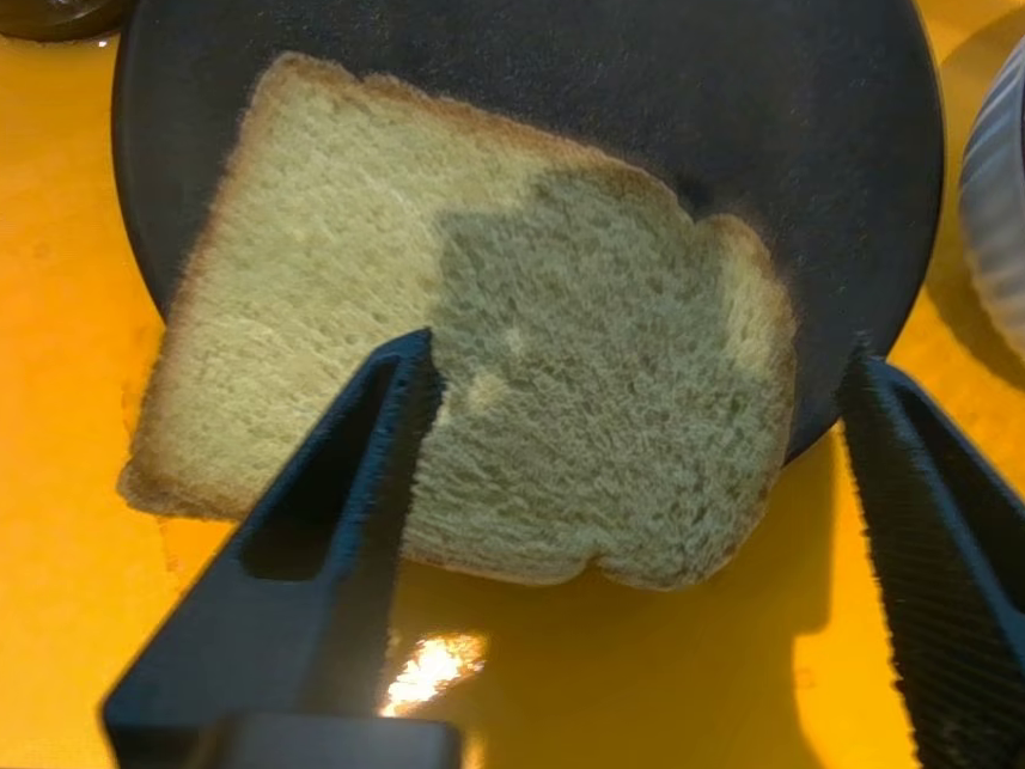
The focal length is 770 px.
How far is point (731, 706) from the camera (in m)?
0.194
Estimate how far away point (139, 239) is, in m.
0.172
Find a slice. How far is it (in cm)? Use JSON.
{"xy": [409, 215], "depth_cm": 16.4}
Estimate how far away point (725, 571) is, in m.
0.197
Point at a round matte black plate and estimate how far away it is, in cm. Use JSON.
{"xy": [744, 78], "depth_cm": 19.4}
